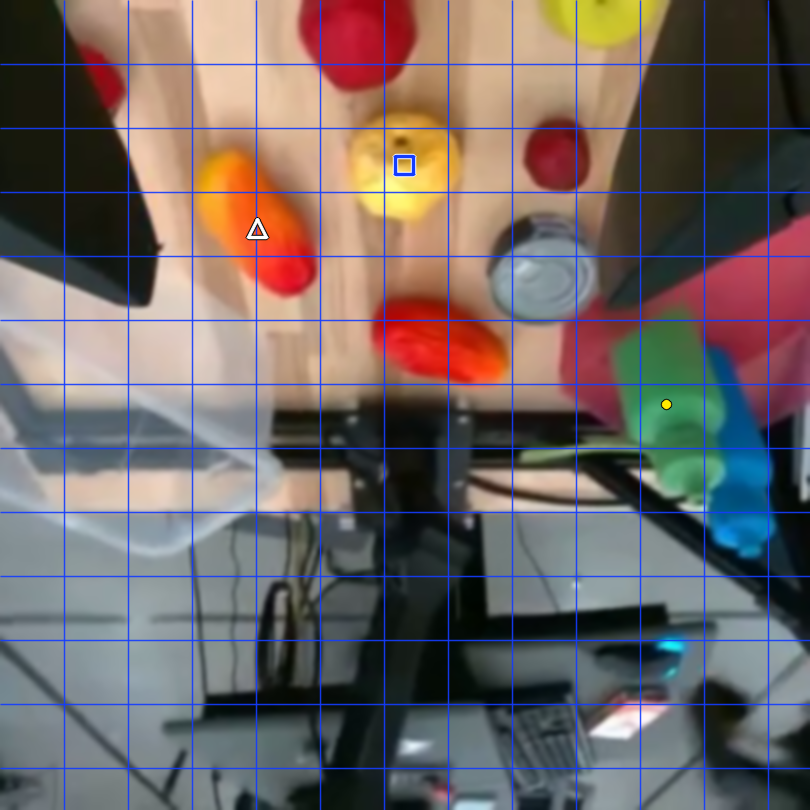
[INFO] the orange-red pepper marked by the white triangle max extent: 113 mm.
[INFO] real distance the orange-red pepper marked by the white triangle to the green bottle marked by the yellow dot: 315 mm.
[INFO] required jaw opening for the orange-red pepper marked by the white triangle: 56 mm.
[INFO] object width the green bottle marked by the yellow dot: 70 mm.
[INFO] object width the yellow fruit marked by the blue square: 71 mm.
